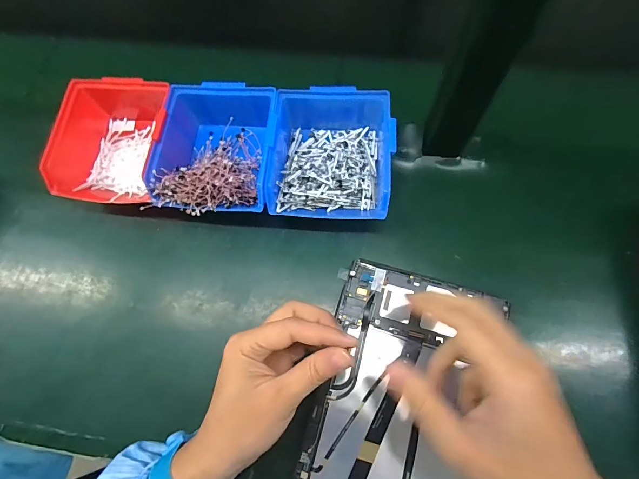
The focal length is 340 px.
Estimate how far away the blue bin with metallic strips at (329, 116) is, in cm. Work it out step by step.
Opposite edges: (329, 86), (329, 219)
True size ≈ 14.6 cm
Size in the image = 219 - 86 = 133 px
Depth = focal length * true size / size in the image = 340 * 14.6 / 133 = 37.3 cm
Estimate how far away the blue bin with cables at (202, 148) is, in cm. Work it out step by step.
Opposite edges: (209, 82), (209, 211)
True size ≈ 14.2 cm
Size in the image = 211 - 82 = 129 px
Depth = focal length * true size / size in the image = 340 * 14.2 / 129 = 37.4 cm
